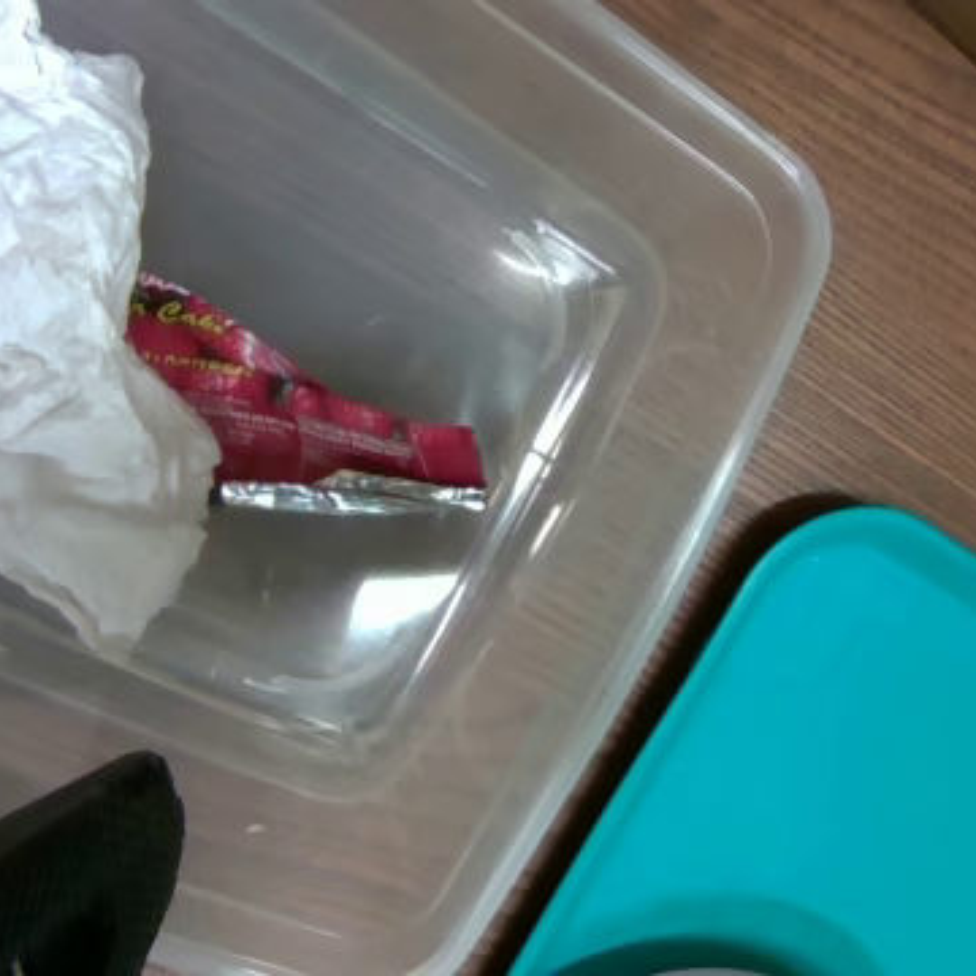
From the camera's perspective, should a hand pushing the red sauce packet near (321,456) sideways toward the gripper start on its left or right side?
left

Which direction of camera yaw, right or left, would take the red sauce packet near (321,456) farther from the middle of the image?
right

